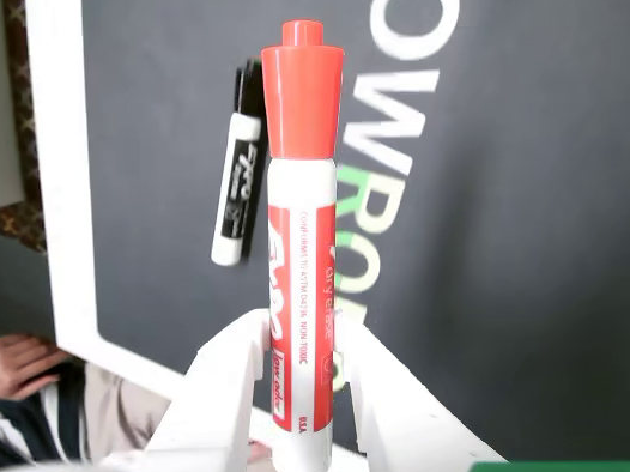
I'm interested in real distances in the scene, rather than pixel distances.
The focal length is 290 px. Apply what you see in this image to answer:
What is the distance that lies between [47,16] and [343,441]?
0.436m

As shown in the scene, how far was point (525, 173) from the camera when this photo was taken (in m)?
0.176

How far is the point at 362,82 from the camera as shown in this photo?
0.610 ft

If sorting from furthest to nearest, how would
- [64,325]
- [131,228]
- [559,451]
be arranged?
[64,325] → [131,228] → [559,451]

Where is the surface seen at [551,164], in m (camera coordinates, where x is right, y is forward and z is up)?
(0.129, 0.172, 0.039)

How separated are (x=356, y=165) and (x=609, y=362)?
0.199 metres

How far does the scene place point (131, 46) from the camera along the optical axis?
0.725 ft

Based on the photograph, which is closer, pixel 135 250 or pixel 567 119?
pixel 567 119

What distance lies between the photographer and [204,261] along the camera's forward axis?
0.262 m

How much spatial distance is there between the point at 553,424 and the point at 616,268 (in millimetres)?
119

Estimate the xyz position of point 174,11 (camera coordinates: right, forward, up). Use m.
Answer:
(-0.099, 0.205, 0.157)

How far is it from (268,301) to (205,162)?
12.8 cm

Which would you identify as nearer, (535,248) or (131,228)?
(535,248)

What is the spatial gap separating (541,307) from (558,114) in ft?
0.371

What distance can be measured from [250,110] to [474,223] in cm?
16.2

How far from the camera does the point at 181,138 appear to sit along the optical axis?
0.232m

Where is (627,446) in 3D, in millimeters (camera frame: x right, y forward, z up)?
(209, 200, -141)

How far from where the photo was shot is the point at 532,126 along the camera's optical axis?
17.0 centimetres

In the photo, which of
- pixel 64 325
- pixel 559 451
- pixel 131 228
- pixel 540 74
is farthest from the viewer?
pixel 64 325

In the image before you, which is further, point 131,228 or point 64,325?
point 64,325

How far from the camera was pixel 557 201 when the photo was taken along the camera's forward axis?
175 millimetres

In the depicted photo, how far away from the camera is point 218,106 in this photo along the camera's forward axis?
21.6 cm

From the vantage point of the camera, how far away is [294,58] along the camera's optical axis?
0.276 feet
